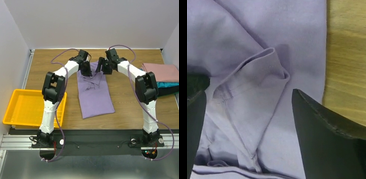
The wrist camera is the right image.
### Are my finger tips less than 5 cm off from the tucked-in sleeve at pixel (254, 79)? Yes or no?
yes

